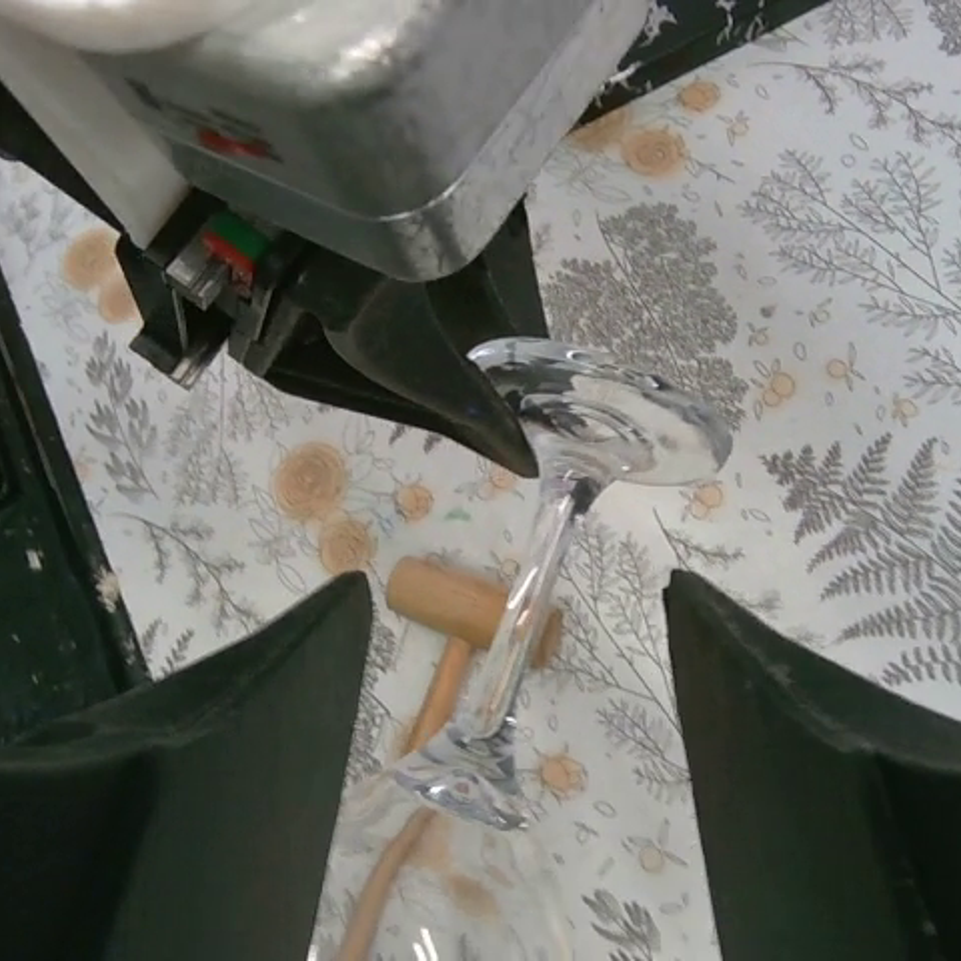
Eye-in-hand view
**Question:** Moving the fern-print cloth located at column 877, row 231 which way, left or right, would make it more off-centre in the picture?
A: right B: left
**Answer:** A

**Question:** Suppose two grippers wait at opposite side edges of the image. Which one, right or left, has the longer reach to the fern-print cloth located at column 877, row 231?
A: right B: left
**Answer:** B

